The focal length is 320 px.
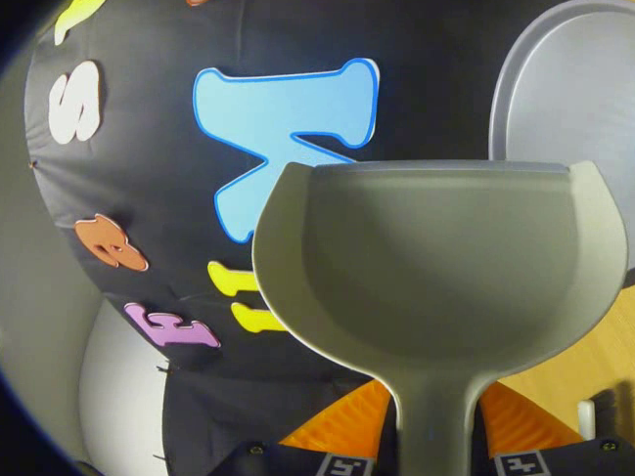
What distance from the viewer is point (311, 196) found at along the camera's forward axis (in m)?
0.152

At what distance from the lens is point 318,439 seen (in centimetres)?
8.6

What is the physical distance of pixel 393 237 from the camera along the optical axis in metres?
0.132

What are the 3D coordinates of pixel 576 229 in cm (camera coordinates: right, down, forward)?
(11.2, -0.5, 10.3)

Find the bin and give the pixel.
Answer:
(583,92)

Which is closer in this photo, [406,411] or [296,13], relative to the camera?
[406,411]

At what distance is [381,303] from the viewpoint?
0.413 ft

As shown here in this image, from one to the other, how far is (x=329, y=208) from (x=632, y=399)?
52.1cm

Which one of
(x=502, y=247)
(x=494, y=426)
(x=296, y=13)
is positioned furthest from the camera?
(x=296, y=13)

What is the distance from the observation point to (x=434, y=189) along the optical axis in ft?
0.426

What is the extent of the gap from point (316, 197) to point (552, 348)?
12.8 centimetres

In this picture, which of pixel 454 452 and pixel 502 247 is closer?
pixel 454 452

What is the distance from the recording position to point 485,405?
0.290 ft

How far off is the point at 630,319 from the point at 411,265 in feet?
1.371

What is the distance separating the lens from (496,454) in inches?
2.22

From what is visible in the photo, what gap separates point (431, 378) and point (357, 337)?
36 millimetres

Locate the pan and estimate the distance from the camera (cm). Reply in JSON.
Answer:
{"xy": [436, 269], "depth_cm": 12.2}

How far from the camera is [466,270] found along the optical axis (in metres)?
0.117

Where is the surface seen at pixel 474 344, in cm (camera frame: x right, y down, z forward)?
(5.9, 4.9, 10.7)
